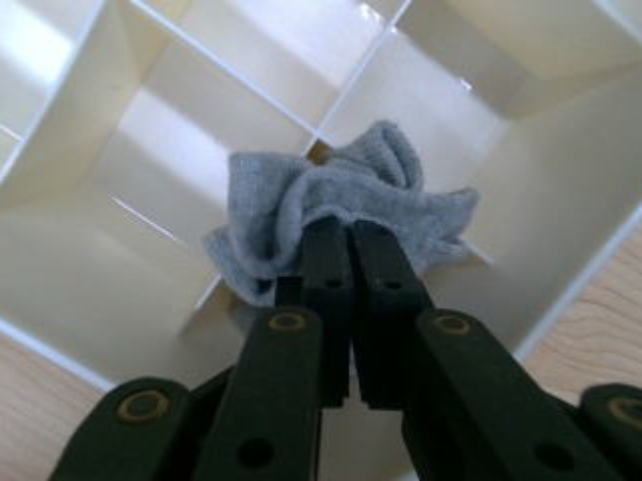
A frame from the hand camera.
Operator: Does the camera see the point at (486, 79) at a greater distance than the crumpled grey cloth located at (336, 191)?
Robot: Yes.
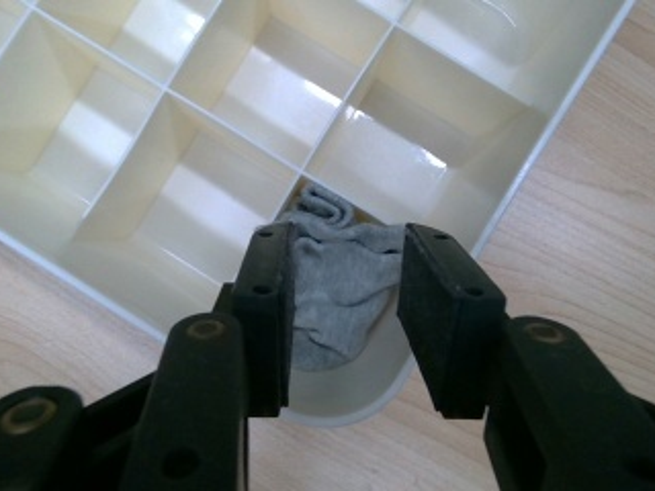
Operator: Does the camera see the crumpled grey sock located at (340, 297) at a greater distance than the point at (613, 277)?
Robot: No.
